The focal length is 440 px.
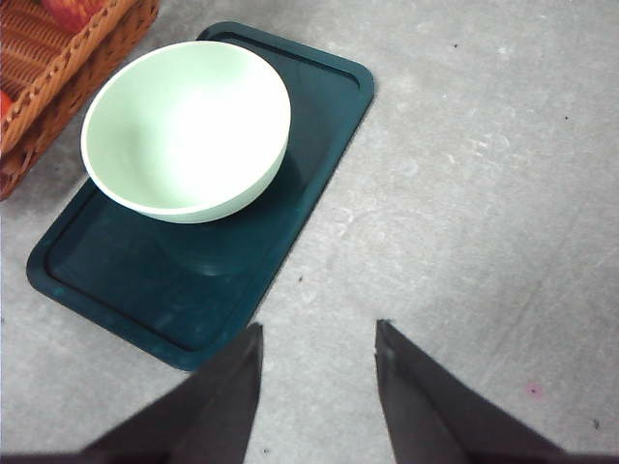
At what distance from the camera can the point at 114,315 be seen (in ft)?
0.951

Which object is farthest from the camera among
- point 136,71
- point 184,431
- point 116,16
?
point 116,16

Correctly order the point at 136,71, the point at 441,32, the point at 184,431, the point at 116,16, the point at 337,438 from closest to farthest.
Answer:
the point at 184,431 → the point at 337,438 → the point at 136,71 → the point at 116,16 → the point at 441,32

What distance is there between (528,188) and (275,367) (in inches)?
8.56

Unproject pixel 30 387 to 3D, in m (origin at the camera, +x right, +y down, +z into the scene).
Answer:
(-0.184, 0.100, 0.280)

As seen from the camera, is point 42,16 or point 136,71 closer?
point 136,71

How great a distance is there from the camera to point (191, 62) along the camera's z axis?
0.309 m

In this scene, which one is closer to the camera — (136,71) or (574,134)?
(136,71)

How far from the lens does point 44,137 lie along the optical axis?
33.7cm

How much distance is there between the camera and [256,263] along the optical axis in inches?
11.89

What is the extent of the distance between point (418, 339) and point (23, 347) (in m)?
0.259

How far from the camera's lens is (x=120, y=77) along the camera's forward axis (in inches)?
11.55

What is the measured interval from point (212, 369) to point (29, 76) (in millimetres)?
386

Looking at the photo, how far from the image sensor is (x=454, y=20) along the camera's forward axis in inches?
15.06

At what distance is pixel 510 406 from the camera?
26.1 centimetres

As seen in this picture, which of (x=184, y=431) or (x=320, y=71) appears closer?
(x=184, y=431)

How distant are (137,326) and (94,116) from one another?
0.138 m

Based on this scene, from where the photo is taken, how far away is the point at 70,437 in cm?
26.8

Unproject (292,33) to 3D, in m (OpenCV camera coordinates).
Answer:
(-0.022, -0.175, 0.388)

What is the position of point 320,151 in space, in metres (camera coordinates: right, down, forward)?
(0.002, -0.061, 0.335)

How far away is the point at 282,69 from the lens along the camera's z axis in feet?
1.210

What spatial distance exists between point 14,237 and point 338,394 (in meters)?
0.261

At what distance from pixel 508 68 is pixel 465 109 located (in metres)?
0.056
